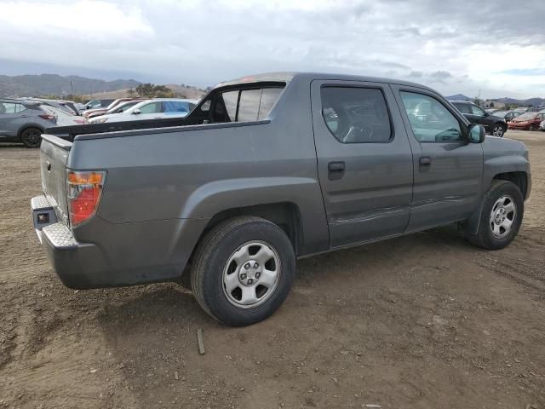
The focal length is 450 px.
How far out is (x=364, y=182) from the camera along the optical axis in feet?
11.9

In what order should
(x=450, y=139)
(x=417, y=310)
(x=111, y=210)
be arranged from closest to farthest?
1. (x=111, y=210)
2. (x=417, y=310)
3. (x=450, y=139)

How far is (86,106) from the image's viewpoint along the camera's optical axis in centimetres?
3056

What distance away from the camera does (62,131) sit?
4.14 meters

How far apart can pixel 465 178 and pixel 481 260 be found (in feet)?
2.93

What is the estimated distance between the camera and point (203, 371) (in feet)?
8.98

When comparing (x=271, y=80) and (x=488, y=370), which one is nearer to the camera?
(x=488, y=370)

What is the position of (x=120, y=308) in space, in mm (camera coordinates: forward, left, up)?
(3484, 1174, -806)

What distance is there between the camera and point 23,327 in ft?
10.4

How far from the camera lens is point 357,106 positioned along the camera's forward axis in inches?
149

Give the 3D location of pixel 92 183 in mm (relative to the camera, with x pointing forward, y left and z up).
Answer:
(2611, 1043, 121)

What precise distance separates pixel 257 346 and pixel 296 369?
1.15 feet

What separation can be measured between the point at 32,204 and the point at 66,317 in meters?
0.92

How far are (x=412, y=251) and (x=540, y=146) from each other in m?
16.0

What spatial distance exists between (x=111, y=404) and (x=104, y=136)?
149 cm

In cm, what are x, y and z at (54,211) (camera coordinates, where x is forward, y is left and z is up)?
(325, 157, -5)

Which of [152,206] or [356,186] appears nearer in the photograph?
[152,206]

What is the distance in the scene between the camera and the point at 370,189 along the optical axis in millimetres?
3684

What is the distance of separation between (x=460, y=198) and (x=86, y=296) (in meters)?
3.57

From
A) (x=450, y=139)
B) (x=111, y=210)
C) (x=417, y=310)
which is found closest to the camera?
(x=111, y=210)

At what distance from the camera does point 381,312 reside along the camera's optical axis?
3.51 m

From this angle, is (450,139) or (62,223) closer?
(62,223)

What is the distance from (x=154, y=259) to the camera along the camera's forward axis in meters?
2.87
